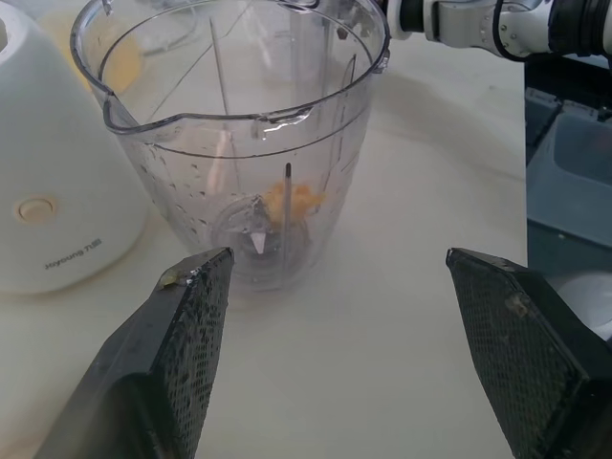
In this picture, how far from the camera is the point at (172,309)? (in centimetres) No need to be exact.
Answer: about 6 cm
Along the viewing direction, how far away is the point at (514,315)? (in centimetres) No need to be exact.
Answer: about 7 cm
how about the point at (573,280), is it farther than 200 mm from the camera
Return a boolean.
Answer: true
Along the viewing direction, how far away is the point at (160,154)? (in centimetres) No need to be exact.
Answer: about 13 cm
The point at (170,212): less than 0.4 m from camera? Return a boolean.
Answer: true
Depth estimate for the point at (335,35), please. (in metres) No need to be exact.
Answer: about 0.18 m
